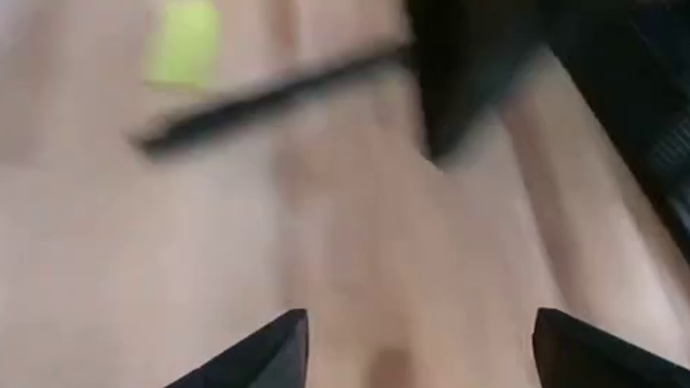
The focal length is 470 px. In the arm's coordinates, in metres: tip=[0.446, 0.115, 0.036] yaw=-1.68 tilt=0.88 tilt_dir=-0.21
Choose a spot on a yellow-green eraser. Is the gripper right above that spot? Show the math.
Yellow-green eraser: pixel (186, 39)
Going straight down, the gripper lands at: (399, 371)
Error right in the picture ≈ -0.090 m
Error up in the picture ≈ 0.136 m
Picture right, in the arm's axes = (cos(yaw), sin(yaw)) = (cos(-1.68), sin(-1.68)) = (-0.109, -0.994)
Picture up, in the arm's axes = (-sin(yaw), cos(yaw)) = (0.994, -0.109)
Move = error right × picture right + error up × picture up = -0.090 × (-0.109, -0.994) + 0.136 × (0.994, -0.109) = (0.145, 0.075) m
New position = tip + move = (0.446, 0.115) + (0.145, 0.075) = (0.591, 0.190) m
Distance to move = √(0.145² + 0.075²) = 0.163 m
Lined up (within 0.02 m)? 0.163 ≥ 0.02, so no
